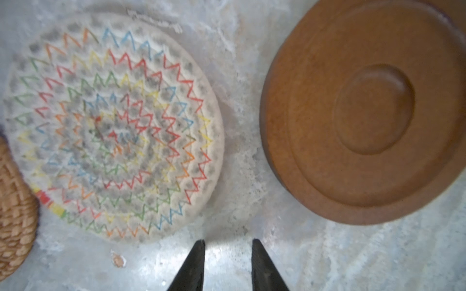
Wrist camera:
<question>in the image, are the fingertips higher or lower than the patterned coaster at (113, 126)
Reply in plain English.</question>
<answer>In the image, the fingertips appear lower than the patterned coaster at (113, 126).</answer>
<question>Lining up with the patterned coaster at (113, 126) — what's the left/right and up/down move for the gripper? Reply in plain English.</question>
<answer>Roughly 5.5 centimeters to the left and 6.3 centimeters up.</answer>
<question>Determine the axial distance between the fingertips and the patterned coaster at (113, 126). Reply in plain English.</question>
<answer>Looks like 1.4 centimeters.</answer>
